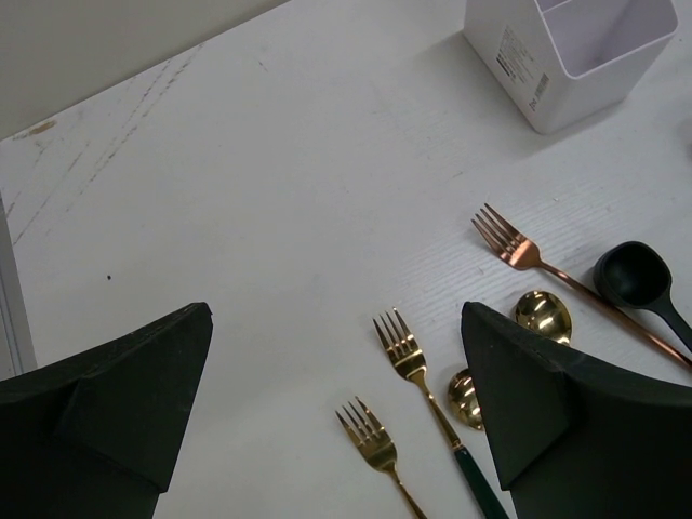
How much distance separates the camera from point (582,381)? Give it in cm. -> About 7.7 centimeters.
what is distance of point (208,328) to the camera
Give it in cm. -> About 15.1 centimeters.
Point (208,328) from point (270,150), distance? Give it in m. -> About 0.278 meters.
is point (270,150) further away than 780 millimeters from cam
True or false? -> False.
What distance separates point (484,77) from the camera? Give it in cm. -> About 39.2 centimeters.
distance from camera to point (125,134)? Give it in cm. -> About 42.3 centimeters.
